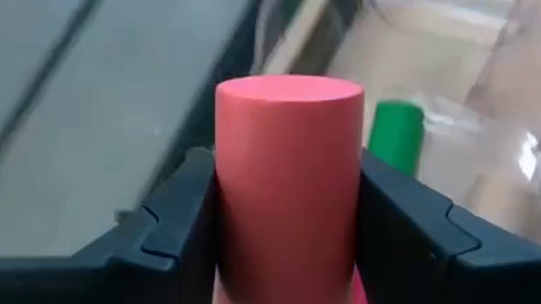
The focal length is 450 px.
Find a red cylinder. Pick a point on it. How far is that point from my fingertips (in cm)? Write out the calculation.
Where the fingertips would meet: at (279, 172), depth ≈ 11.0 cm
Red cylinder: at (286, 115), depth ≈ 7.6 cm
Ahead = object depth - fingertip depth = 7.6 - 11.0 = -3.4 cm
Right of the fingertips ≈ -0.2 cm
Down from the fingertips ≈ -1.5 cm
Total distance = √(ahead² + right² + down²) = √((-3.4)² + (-0.2)² + (-1.5)²) = 3.7 cm
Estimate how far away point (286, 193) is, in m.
0.08
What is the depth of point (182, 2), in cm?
154.9
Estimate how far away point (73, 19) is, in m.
1.75
